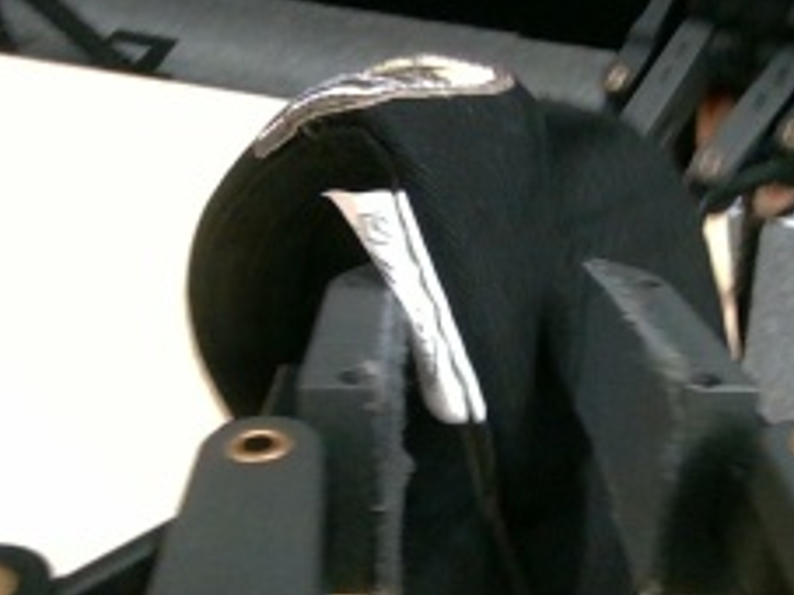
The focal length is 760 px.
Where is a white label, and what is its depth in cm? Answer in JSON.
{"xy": [379, 211], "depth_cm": 10.5}
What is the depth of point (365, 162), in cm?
11.6
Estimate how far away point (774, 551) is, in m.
0.066
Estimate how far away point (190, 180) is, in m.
0.432
